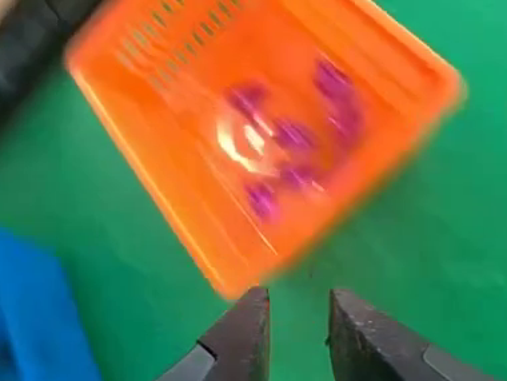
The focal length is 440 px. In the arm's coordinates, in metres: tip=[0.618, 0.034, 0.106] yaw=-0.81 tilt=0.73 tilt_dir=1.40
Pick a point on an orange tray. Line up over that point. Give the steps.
Orange tray: pixel (176, 201)
Going straight down, the gripper lands at: (393, 322)
Gap right in the image ≈ -0.075 m
Gap up in the image ≈ 0.049 m
Image right, in the arm's axes = (cos(yaw), sin(yaw)) = (cos(-0.81), sin(-0.81)) = (0.689, -0.724)
Image up, in the arm's axes = (-sin(yaw), cos(yaw)) = (0.724, 0.689)
Move = gap right · image right + gap up · image up = -0.075 · (0.689, -0.724) + 0.049 · (0.724, 0.689) = (-0.016, 0.088) m
New position = tip + move = (0.618, 0.034) + (-0.016, 0.088) = (0.602, 0.122) m
Length of the move = √((-0.016)² + 0.088²) = 0.089 m
Already lined up (within 0.02 m)? 0.089 ≥ 0.02, so no
